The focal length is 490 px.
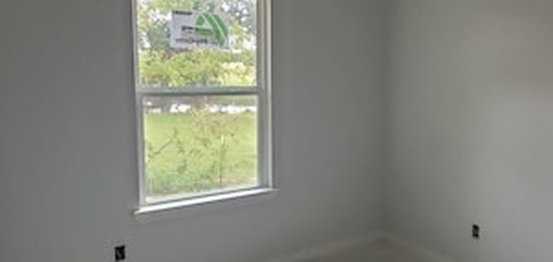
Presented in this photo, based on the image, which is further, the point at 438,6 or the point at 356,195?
the point at 356,195

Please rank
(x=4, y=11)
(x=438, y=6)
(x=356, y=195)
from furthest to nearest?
(x=356, y=195) → (x=438, y=6) → (x=4, y=11)

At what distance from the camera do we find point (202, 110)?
3.35 metres

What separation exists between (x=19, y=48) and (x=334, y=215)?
7.45ft

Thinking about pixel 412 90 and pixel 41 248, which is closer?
pixel 41 248

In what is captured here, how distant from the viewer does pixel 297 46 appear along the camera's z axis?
3525mm

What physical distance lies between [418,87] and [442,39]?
0.42 m

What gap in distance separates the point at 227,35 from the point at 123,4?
66 cm

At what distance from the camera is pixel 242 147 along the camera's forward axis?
3541 mm

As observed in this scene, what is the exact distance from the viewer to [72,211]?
303 centimetres

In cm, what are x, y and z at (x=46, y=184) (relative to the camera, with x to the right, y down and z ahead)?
(-117, 28, 296)

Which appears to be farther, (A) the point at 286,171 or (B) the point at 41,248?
(A) the point at 286,171

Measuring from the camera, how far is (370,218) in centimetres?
399

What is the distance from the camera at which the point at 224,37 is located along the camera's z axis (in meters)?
3.35

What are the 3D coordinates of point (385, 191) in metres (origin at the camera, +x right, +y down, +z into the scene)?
(0.91, 0.50, 3.99)

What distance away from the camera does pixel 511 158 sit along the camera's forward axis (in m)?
2.85

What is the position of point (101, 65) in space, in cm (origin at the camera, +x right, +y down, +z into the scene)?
(-92, -37, 299)

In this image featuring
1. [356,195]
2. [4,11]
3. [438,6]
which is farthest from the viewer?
[356,195]

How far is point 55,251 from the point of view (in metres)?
3.01

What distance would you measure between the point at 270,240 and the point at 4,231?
153cm

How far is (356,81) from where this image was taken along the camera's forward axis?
3.75 meters

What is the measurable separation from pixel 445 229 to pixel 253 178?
4.69 feet

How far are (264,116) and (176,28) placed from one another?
0.82m
